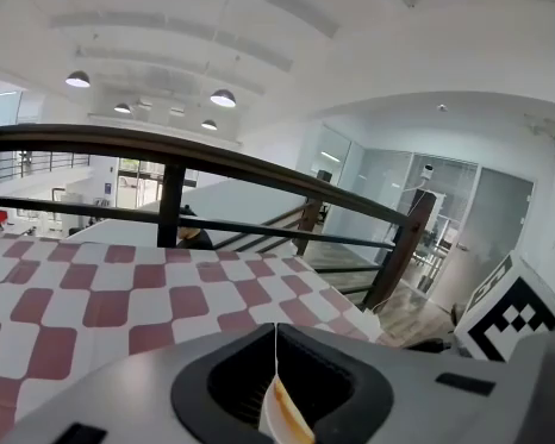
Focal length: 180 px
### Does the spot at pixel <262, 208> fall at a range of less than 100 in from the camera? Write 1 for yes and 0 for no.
1

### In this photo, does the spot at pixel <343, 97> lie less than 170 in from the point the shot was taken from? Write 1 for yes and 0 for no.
1

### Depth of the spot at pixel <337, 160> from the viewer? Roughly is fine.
The camera is 152 in from the spot at pixel <337, 160>.

